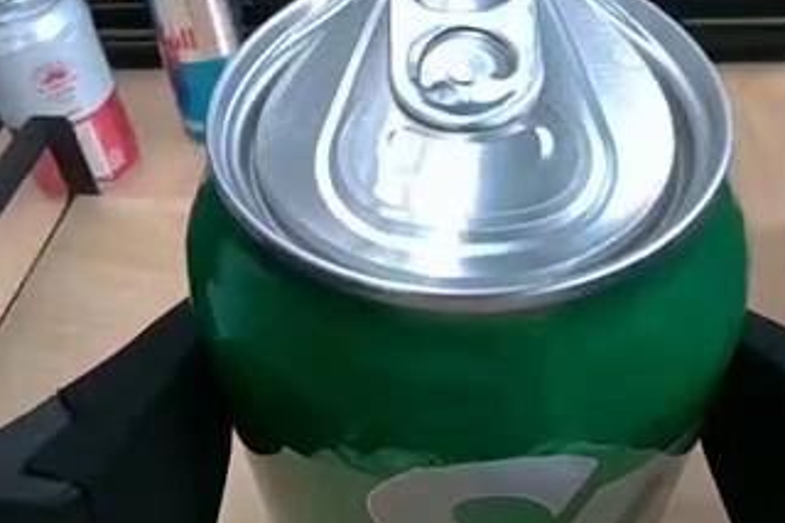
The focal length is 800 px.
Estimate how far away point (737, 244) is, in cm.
8.0
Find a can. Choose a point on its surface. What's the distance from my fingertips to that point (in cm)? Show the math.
Where the fingertips would meet: at (482, 323), depth ≈ 10.9 cm
Can: at (464, 288), depth ≈ 6.5 cm
Forward = object depth − fingertip depth = 6.5 − 10.9 = -4.4 cm
Right of the fingertips ≈ -0.6 cm
Down from the fingertips ≈ -1.0 cm
Straight-line distance = √(forward² + right² + down²) = √((-4.4)² + (-0.6)² + (-1.0)²) = 4.6 cm
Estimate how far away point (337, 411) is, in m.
0.07
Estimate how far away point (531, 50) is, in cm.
8.0
